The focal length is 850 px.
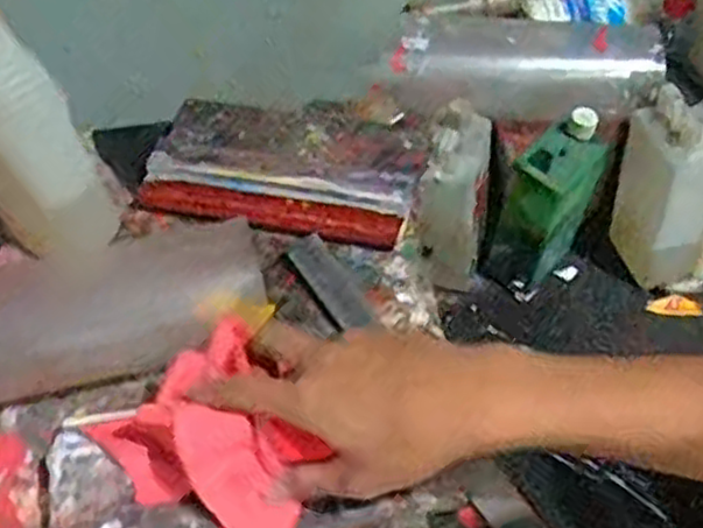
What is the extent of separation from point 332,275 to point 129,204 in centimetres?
17.5

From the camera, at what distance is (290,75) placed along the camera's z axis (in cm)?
103.1

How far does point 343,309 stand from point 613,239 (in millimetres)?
413

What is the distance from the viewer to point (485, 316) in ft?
3.046

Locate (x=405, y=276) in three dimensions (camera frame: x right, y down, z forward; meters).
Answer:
(0.038, 0.009, 0.601)

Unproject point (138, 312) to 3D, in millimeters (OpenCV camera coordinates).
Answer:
(-139, 32, 577)

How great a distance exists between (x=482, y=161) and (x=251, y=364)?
41.3cm

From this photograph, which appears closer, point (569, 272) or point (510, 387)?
point (510, 387)

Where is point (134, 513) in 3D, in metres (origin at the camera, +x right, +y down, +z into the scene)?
(-0.119, 0.139, 0.485)

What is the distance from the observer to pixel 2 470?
0.534m

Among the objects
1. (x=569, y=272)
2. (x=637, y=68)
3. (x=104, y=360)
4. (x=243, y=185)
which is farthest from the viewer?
(x=569, y=272)

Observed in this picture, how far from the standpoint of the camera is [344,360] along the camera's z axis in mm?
435

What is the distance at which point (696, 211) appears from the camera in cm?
83.1

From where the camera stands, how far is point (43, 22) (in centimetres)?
93.9

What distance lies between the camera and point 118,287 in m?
0.585

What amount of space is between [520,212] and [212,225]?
1.180ft

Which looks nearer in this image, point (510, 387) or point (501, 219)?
point (510, 387)

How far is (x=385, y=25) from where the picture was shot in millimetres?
985

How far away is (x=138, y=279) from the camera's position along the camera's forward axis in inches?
23.14

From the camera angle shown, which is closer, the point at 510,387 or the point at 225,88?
the point at 510,387

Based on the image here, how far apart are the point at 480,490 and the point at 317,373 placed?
140 mm

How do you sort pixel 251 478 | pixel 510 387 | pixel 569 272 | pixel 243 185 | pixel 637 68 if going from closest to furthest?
pixel 510 387
pixel 251 478
pixel 243 185
pixel 637 68
pixel 569 272

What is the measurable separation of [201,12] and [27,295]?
47.6 centimetres
